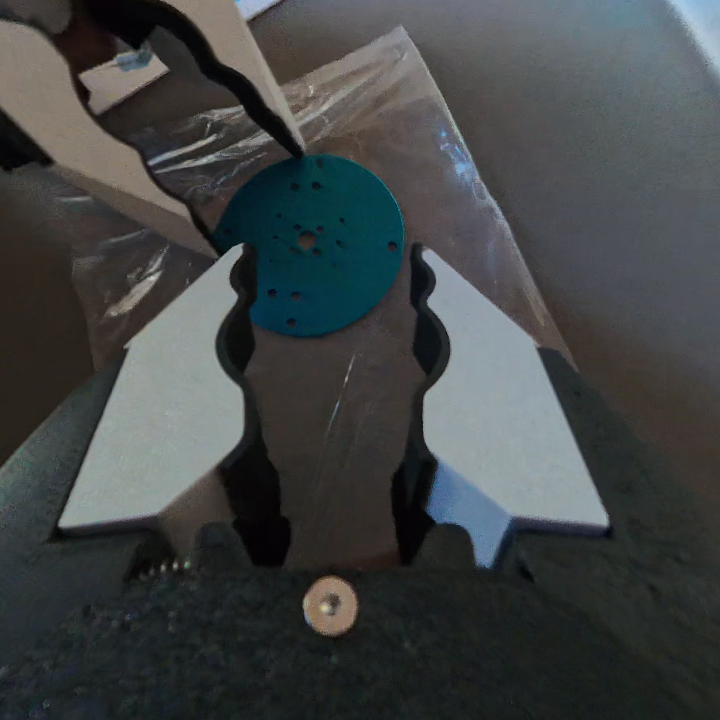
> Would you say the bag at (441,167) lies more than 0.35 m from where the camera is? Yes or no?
no
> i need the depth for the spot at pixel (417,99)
roughly 18.3 cm
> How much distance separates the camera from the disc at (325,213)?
roughly 18.1 cm
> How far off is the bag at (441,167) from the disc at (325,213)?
roughly 5.2 cm
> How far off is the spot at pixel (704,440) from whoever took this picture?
roughly 15.5 cm
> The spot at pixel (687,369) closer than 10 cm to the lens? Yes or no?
no
